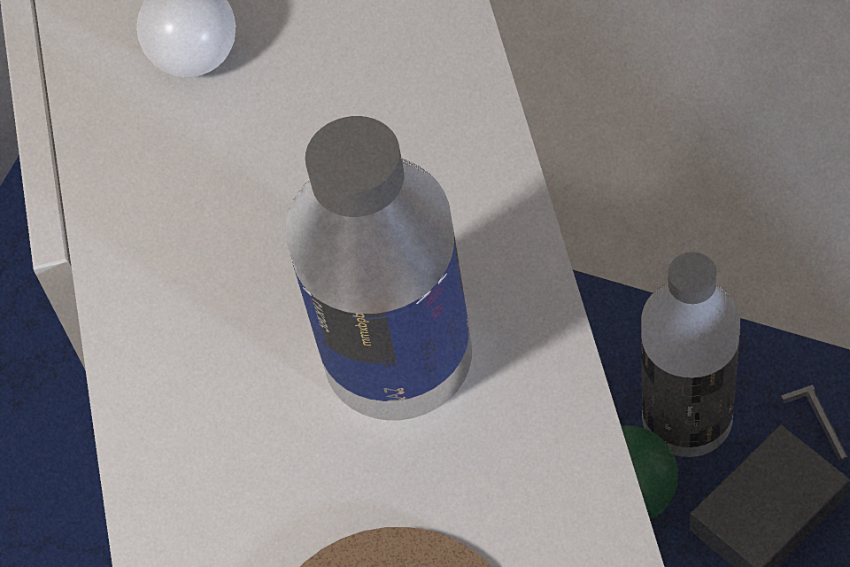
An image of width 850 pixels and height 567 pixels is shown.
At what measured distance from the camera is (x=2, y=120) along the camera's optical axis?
58.22 inches

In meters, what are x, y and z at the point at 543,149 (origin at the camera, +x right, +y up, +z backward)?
(0.153, 0.174, -2.459)

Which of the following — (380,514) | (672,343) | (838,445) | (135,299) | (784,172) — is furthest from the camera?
(784,172)

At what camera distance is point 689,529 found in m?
1.292

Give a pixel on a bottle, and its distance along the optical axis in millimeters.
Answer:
(379,273), 612 millimeters

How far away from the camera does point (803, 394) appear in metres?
1.332

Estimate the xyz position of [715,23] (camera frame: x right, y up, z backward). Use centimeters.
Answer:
(38.9, 34.7, -253.9)

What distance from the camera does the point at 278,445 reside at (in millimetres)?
689

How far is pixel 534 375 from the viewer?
0.694 metres

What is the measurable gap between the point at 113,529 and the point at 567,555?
162 mm

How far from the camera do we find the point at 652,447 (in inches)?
49.55

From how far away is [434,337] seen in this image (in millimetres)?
652

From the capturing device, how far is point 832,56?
249.1 centimetres

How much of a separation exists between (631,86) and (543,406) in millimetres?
1850

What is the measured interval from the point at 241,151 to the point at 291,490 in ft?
0.502

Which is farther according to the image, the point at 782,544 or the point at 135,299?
the point at 782,544

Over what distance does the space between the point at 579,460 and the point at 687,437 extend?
0.634 m

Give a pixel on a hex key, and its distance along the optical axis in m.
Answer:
(820, 415), 1.320 m

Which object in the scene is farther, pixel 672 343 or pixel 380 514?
pixel 672 343
